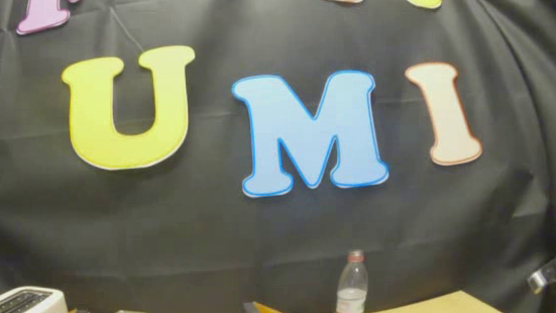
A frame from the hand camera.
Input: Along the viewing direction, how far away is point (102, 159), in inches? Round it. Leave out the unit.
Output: 28
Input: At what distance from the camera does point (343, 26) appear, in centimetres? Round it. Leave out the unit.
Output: 89
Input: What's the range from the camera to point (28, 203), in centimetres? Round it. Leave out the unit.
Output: 64
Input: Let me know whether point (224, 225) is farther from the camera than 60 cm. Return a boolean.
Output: True
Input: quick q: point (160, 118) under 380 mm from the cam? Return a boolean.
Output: False
